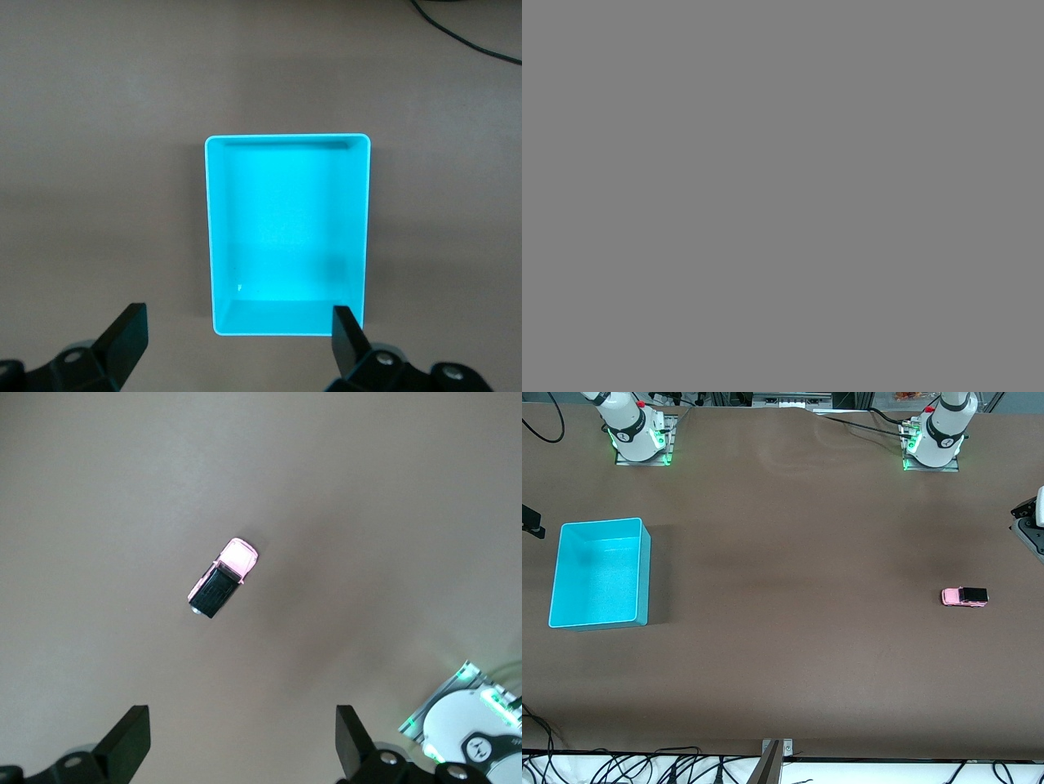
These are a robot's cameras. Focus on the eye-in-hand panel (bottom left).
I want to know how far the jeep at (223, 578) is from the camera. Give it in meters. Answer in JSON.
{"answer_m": 0.470}
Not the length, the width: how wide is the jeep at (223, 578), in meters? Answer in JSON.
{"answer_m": 0.054}
